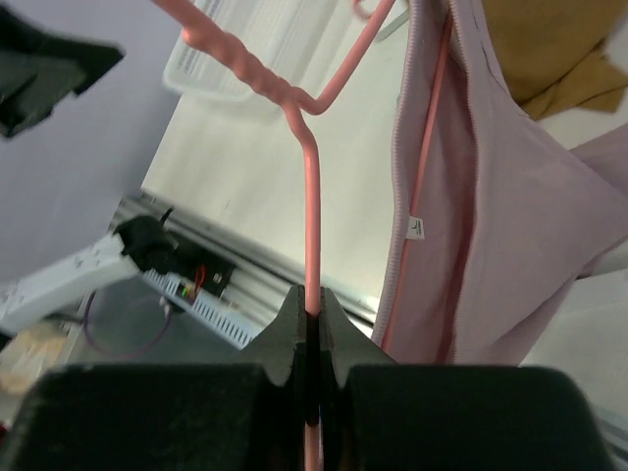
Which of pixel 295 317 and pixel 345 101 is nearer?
pixel 295 317

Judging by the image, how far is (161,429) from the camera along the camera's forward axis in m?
0.030

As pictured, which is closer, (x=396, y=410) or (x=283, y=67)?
(x=396, y=410)

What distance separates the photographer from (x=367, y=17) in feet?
2.137

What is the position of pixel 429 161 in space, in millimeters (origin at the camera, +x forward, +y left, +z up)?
(193, -56, 39)

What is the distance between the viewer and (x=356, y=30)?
25.87 inches

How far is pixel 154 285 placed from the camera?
767mm

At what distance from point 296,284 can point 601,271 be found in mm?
392

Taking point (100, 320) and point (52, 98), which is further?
point (100, 320)

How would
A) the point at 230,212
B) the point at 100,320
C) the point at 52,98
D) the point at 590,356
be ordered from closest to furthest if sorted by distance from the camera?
the point at 52,98 → the point at 590,356 → the point at 230,212 → the point at 100,320

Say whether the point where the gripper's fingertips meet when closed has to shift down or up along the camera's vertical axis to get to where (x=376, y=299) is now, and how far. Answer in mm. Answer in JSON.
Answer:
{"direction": "down", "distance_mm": 64}

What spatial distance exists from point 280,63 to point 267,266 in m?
0.348

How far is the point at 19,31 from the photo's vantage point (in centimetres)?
29.3

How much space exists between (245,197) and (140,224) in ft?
0.597

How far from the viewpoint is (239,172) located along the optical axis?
0.719 m

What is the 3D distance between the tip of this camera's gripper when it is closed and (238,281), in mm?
533

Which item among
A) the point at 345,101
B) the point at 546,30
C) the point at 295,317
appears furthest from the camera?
the point at 345,101

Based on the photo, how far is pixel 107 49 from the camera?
365 mm

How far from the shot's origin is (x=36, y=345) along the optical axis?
85.1cm

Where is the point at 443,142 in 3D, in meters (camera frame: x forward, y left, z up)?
(0.201, -0.066, 0.051)

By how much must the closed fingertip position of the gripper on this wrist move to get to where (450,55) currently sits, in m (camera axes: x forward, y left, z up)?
(0.045, -0.069, 0.113)

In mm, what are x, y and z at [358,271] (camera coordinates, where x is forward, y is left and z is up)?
(555, -59, -46)

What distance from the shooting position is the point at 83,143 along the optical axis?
78.9 centimetres

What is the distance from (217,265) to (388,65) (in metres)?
0.443

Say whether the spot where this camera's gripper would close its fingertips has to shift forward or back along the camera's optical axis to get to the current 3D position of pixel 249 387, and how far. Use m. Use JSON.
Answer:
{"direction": "back", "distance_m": 0.115}

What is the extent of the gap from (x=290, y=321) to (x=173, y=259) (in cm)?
58.7

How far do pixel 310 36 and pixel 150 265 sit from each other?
0.486m
